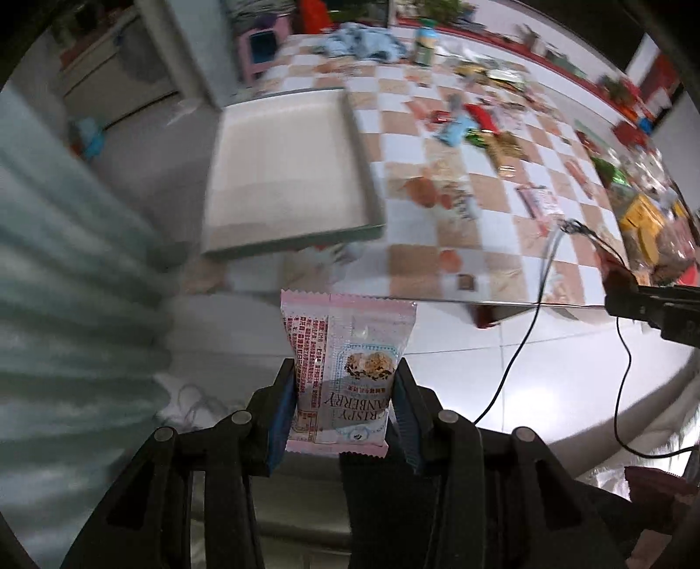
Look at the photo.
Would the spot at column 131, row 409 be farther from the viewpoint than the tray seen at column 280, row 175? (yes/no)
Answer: yes
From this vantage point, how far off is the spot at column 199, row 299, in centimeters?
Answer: 85.9 cm
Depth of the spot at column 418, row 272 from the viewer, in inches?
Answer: 11.8 in
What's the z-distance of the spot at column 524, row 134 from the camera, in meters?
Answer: 0.384 m
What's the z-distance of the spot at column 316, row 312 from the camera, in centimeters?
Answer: 10.0 cm
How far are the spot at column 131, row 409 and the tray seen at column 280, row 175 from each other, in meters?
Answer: 0.785 m
